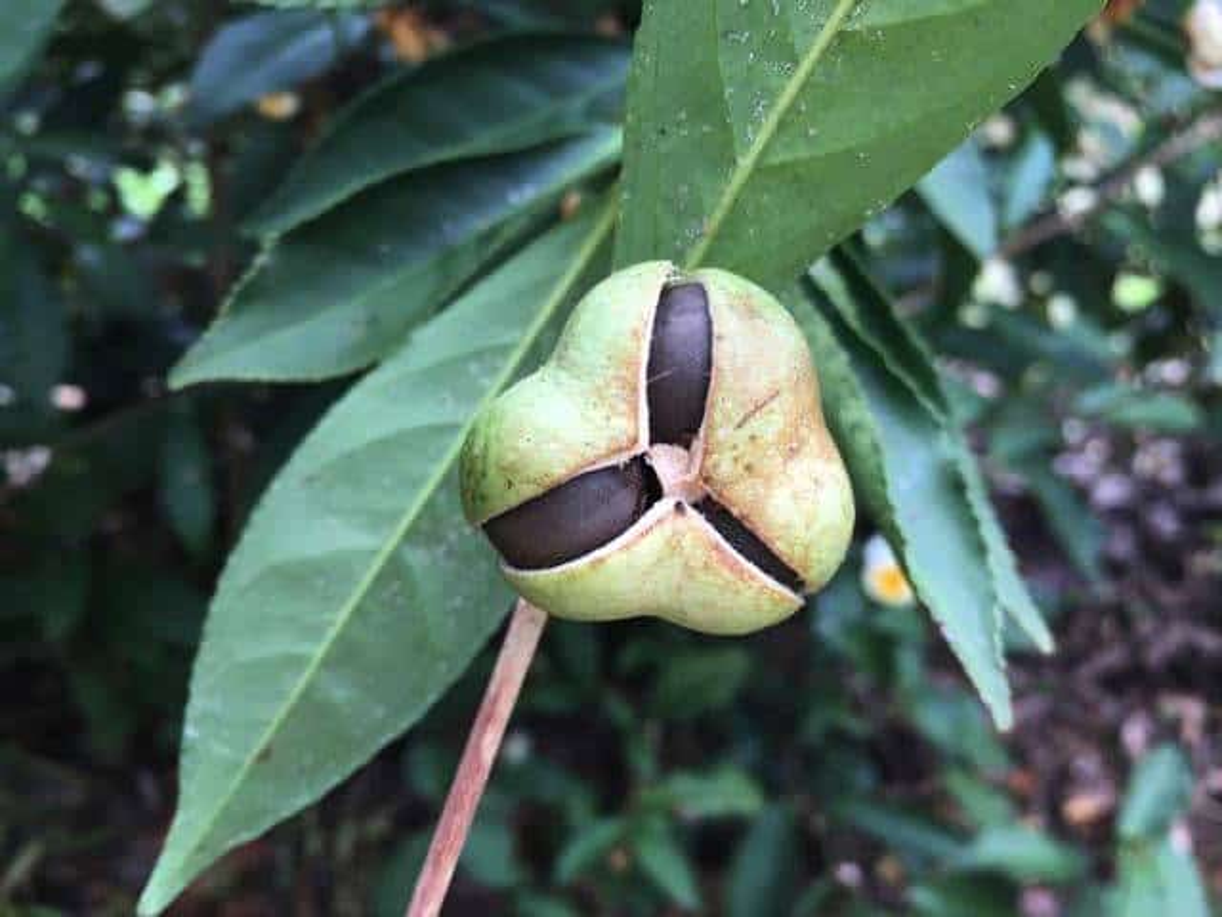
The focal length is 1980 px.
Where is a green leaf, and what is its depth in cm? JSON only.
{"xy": [913, 497], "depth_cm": 20.3}
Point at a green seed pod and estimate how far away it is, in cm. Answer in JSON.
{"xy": [663, 461], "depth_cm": 15.5}
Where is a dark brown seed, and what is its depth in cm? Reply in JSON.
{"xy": [573, 516], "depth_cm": 15.4}
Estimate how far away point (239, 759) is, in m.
0.196
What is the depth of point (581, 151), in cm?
23.8
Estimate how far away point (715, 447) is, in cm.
15.3
